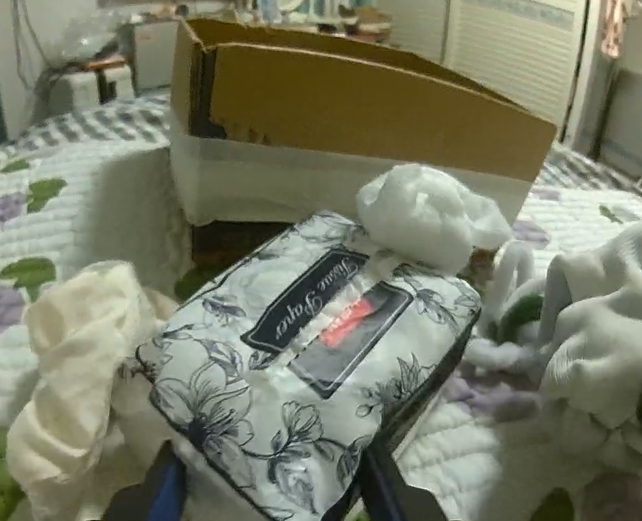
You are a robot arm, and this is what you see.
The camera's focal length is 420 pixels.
> For this photo, is the flowery tissue pack located at (311, 379) or the cardboard box located at (345, 113) closer to the camera? Tell me briefly.
Going with the flowery tissue pack.
> Where along the depth axis is the spot at (419, 12), counting from the camera? Tell me briefly.
Approximately 226.5 cm.
> Which one is farther, camera-wise: the spot at (331, 148) or the spot at (94, 146)? Answer in a sentence.
The more distant is the spot at (94, 146).
> distance camera the spot at (338, 338)
Tell me briefly.
Roughly 11.3 cm.
> how far away is the spot at (398, 217) from the camera in this shot
Tell me briefly.
Around 14.2 cm.
